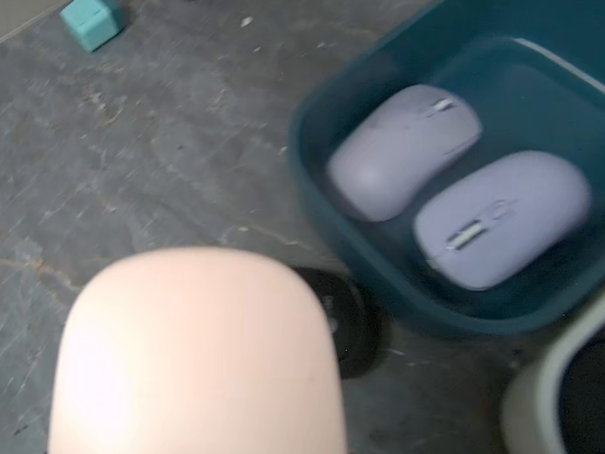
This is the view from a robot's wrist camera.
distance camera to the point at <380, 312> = 28.1 centimetres
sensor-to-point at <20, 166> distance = 31.5 centimetres
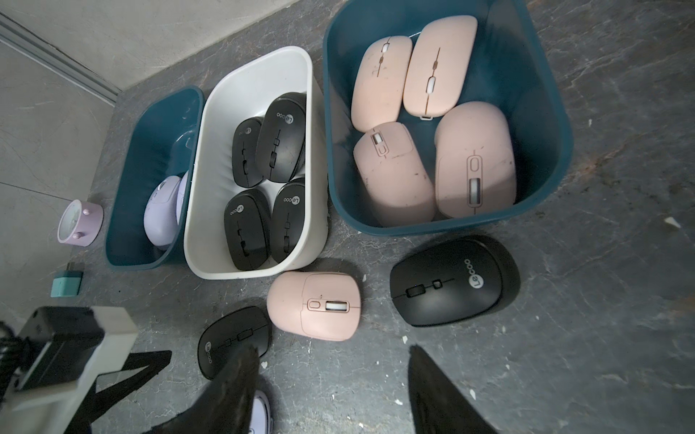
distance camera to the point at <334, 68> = 25.9 centimetres
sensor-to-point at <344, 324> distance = 22.0 centimetres
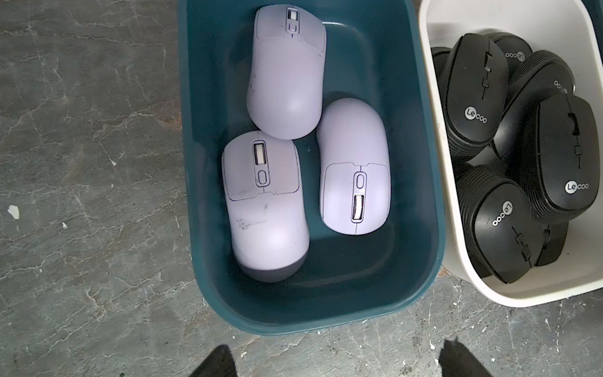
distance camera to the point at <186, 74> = 20.4 centimetres
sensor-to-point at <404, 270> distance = 22.7 centimetres
